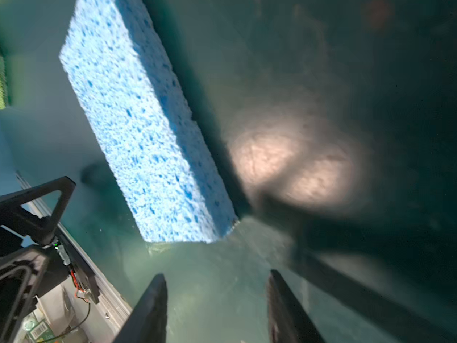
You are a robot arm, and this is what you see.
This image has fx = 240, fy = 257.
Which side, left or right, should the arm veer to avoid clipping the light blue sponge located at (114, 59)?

Right.

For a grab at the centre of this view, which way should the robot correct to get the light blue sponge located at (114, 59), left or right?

Left.

